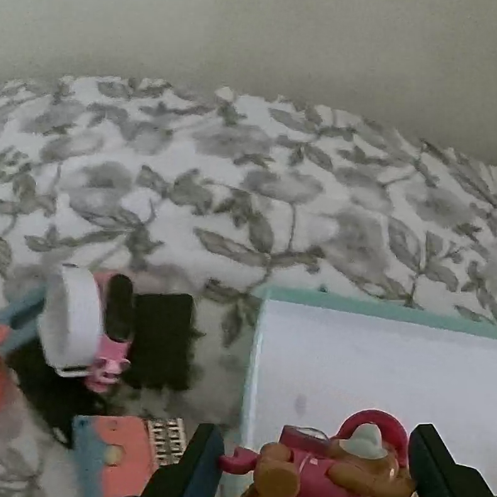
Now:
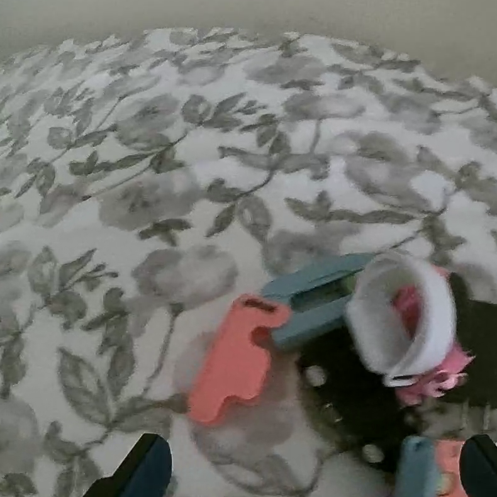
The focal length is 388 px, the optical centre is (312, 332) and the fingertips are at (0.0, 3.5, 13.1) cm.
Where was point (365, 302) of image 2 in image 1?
[50, 312]
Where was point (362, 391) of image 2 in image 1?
[65, 387]
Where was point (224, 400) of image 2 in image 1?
out of view
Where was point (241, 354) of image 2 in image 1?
out of view
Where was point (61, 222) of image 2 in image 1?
out of view
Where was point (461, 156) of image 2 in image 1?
[182, 166]
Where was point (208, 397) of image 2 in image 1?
out of view
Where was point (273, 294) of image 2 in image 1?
[0, 318]
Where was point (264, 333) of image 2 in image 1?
out of view
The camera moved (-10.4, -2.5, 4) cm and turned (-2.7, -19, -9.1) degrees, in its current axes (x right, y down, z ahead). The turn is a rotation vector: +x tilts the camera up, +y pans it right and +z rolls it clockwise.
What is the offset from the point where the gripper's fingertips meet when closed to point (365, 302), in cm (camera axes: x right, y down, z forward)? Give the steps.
In image 1: (50, 312)
Lens distortion: too large to triangulate
Depth ≈ 18.6 cm
Right of the camera = (x - centre x) * depth / focal length = (365 - 312) * 18.6 / 388 = 2.5 cm
Down from the camera = (y - centre y) * depth / focal length = (302 - 332) * 18.6 / 388 = -1.4 cm
Offset = (right, down, depth) - fingertips = (2.5, -1.4, 18.6) - (0.0, 3.5, 13.1) = (2.5, -4.9, 5.5) cm
Would the fingertips close on that exact spot? no
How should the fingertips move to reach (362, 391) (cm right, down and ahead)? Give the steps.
In image 1: (65, 387)
Lens distortion: too large to triangulate
Depth ≈ 17.1 cm
Right of the camera = (x - centre x) * depth / focal length = (362 - 312) * 17.1 / 388 = 2.2 cm
Down from the camera = (y - centre y) * depth / focal length = (391 - 332) * 17.1 / 388 = 2.6 cm
Offset = (right, down, depth) - fingertips = (2.2, 2.6, 17.1) - (0.0, 3.5, 13.1) = (2.2, -0.9, 4.0) cm
Would the fingertips close on that exact spot? no
